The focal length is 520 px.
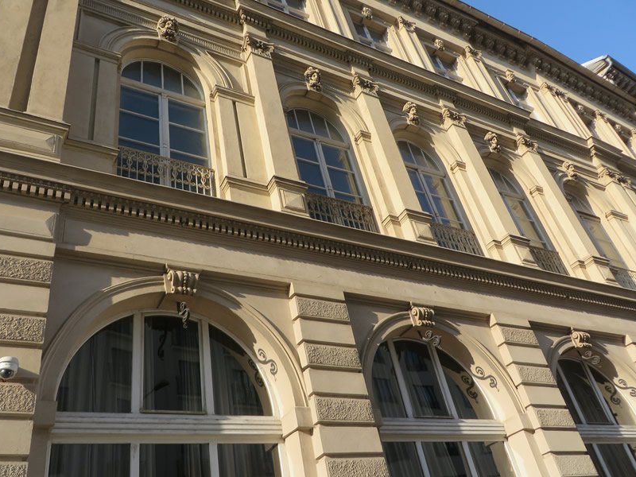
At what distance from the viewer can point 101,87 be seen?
28.8 ft

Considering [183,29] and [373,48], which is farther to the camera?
[373,48]

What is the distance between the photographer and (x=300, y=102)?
1194 cm

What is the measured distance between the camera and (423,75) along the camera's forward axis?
14598mm

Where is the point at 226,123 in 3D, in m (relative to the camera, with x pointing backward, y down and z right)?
(-9.58, -2.11, -1.69)

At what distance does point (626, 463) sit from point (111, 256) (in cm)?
975

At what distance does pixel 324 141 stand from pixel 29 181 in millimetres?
6477

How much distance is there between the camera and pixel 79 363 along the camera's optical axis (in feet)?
20.1

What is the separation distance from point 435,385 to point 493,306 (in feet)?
6.97

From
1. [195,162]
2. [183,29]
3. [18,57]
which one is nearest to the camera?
[18,57]

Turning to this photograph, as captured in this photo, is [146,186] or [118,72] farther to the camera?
[118,72]

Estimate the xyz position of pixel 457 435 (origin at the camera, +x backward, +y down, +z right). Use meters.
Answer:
(-8.10, 3.05, 2.16)

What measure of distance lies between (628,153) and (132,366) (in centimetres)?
2243

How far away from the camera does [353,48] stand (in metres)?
13.5

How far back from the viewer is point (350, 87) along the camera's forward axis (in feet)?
42.2

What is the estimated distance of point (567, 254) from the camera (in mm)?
13197

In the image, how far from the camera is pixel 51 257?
600 cm

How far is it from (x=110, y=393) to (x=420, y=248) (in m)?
5.68

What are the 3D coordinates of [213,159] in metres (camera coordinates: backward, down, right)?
(-9.18, -1.39, -1.84)

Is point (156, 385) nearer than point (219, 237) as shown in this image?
Yes

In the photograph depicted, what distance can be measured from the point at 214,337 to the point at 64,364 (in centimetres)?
196

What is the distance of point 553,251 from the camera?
1292cm

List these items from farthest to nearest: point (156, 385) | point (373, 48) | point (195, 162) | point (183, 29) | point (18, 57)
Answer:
point (373, 48) → point (183, 29) → point (195, 162) → point (18, 57) → point (156, 385)
